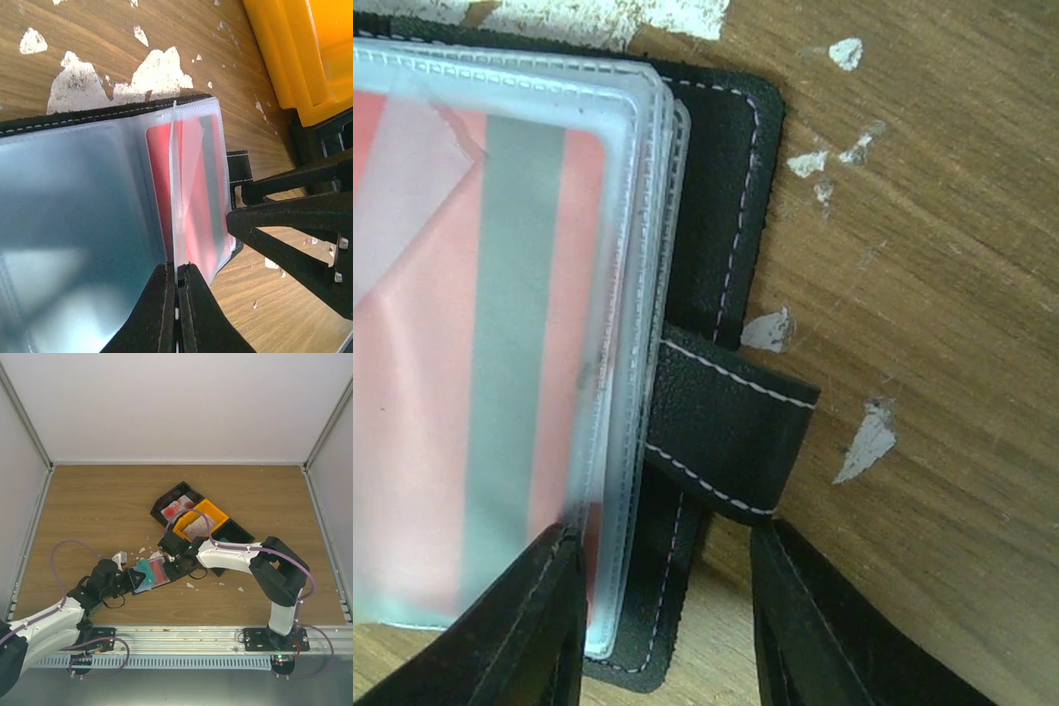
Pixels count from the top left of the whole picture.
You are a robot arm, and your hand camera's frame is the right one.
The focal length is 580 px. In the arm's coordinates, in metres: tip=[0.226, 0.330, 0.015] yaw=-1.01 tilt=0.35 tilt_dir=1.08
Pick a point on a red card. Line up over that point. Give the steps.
Red card: pixel (430, 339)
Going straight down, the gripper lands at: (670, 549)
Gap right in the image ≈ -0.035 m
Gap up in the image ≈ 0.037 m
Image right, in the arm's axes = (cos(yaw), sin(yaw)) = (cos(-1.01), sin(-1.01)) = (0.532, -0.847)
Image up, in the arm's axes = (-sin(yaw), cos(yaw)) = (0.847, 0.532)
Move = gap right * image right + gap up * image up = -0.035 * (0.532, -0.847) + 0.037 * (0.847, 0.532) = (0.013, 0.049) m
New position = tip + move = (0.226, 0.330) + (0.013, 0.049) = (0.239, 0.379) m
Length of the move = sqrt(0.013^2 + 0.049^2) = 0.051 m
Already lined up (within 0.02 m)? 0.051 >= 0.02, so no
